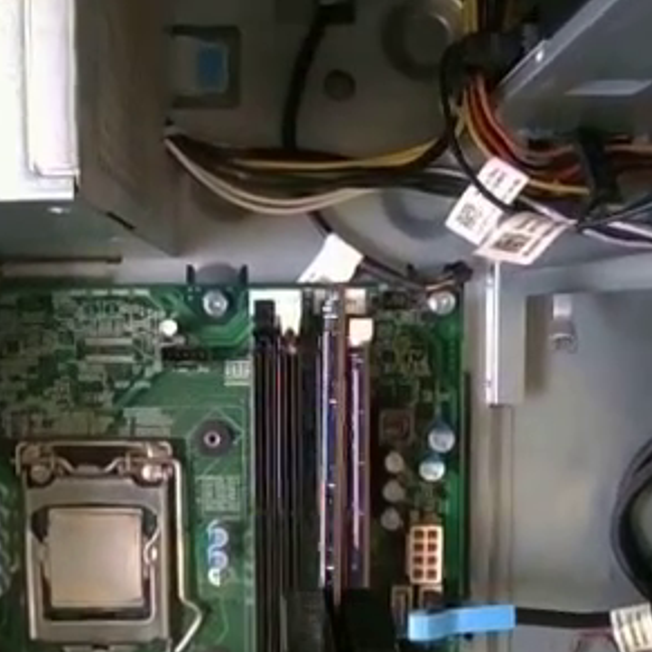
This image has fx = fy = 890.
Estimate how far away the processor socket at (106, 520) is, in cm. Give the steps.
True size ≈ 6.6 cm
Opposite edges: (101, 442), (114, 643)
Size in the image = √((114 - 101)² + (643 - 442)²) = 201 px
Distance from the camera = focal length × true size / size in the image = 890 × 6.6 / 201 = 29.2 cm
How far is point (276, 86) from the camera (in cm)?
28.8
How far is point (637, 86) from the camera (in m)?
0.222
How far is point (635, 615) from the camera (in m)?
0.281
